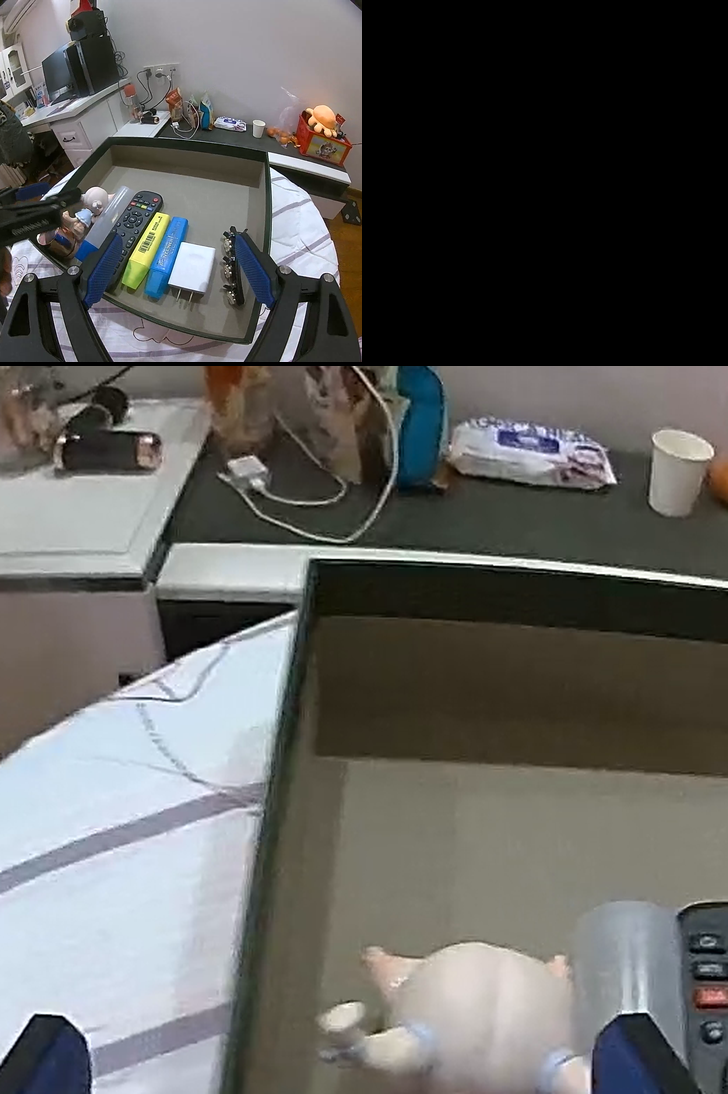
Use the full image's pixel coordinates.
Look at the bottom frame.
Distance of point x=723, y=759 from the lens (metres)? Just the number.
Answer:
0.254
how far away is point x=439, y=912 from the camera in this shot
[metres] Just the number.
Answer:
0.218
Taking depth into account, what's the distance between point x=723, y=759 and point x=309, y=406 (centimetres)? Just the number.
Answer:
86.3
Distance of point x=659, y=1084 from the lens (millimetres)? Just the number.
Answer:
92
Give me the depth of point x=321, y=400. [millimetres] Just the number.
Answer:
939
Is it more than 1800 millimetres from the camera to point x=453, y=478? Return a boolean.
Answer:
False
